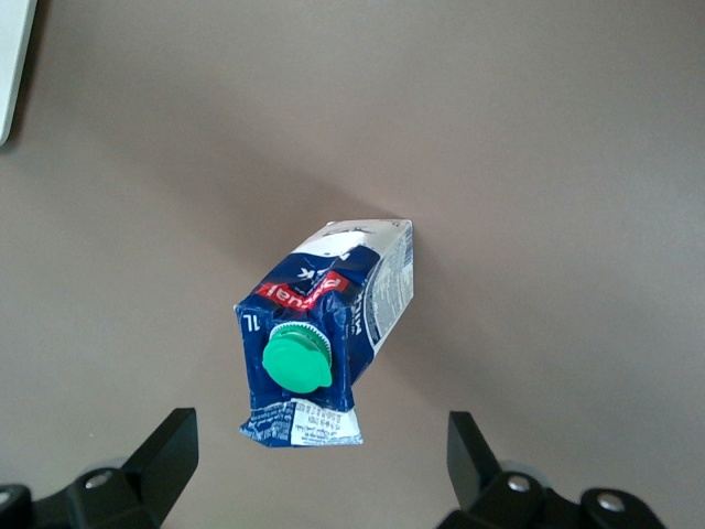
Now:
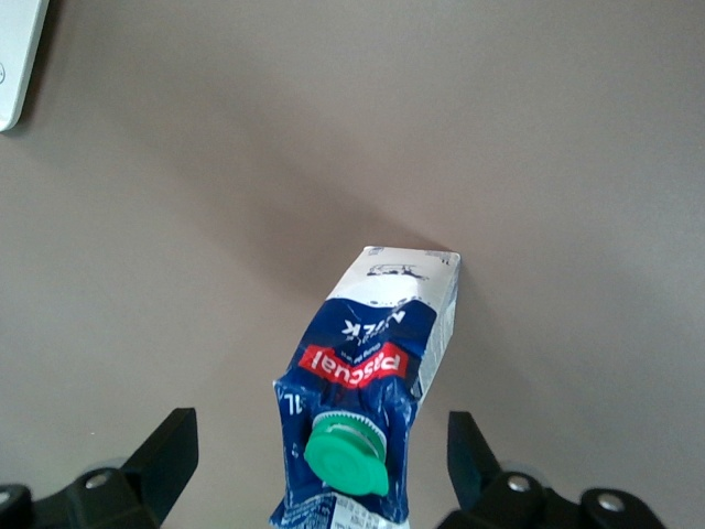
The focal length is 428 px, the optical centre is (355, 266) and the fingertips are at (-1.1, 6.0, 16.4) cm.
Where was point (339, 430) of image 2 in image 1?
[288, 335]
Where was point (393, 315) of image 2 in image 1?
[340, 256]
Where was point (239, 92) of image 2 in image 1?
[205, 95]
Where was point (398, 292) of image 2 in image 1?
[347, 244]
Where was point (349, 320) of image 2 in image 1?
[305, 267]
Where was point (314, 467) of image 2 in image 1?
[272, 374]
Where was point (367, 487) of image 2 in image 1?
[315, 382]
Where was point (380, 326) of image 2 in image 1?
[329, 267]
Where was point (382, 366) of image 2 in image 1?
[324, 286]
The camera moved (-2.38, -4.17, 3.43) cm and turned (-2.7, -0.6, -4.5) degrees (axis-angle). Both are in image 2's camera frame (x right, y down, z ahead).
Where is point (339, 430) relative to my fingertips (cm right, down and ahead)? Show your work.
Match in image 1: (288, 335)
Lens distortion: small
Without the rotation = (288, 335) rotated by (2.7, 0.6, 4.5) degrees = (289, 309)
Parallax in y = 309 - 430 = -121 px
Pixels from centre = 309 - 266 = 43 px
Depth = (focal length * move down - pixels from centre * move ahead) / parallax = (428 * (-4.17) - 43 * 3.43) / (-121) = (-1784.76 - 147.49) / (-121) = -1932.25 / (-121) = 16.0 cm
Right of the camera = (x - centre x) * depth / focal length = (339 - 355) * 16.0 / 428 = -0.6 cm
Down from the camera = (y - centre y) * depth / focal length = (430 - 266) * 16.0 / 428 = 6.1 cm
Offset = (right, down, depth) - fingertips = (-0.6, 6.1, 16.0) - (-1.1, 6.0, 16.4) = (0.5, 0.1, -0.4) cm
Between the fingers? yes
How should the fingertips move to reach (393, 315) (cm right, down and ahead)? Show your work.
Match in image 1: (340, 256)
Lens distortion: small
Without the rotation = (340, 256) rotated by (2.7, 0.6, 4.5) degrees = (346, 235)
Parallax in y = 235 - 315 = -80 px
Pixels from centre = 235 - 266 = -31 px
Depth = (focal length * move down - pixels from centre * move ahead) / parallax = (428 * (-4.17) - (-31) * 3.43) / (-80) = (-1784.76 - (-106.33)) / (-80) = -1678.43 / (-80) = 21.0 cm
Right of the camera = (x - centre x) * depth / focal length = (393 - 355) * 21.0 / 428 = 1.9 cm
Down from the camera = (y - centre y) * depth / focal length = (315 - 266) * 21.0 / 428 = 2.4 cm
Offset = (right, down, depth) - fingertips = (1.9, 2.4, 21.0) - (-1.1, 6.0, 16.4) = (3.0, -3.6, 4.6) cm
Between the fingers? no
